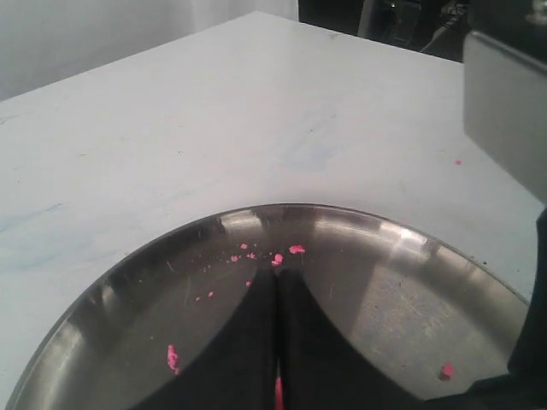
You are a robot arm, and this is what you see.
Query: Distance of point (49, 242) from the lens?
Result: Roughly 26.5cm.
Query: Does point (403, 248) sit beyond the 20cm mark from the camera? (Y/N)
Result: Y.
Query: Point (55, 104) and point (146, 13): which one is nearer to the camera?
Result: Point (55, 104).
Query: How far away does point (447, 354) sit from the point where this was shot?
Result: Roughly 22.0cm.
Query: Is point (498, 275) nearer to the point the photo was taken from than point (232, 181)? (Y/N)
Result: Y.
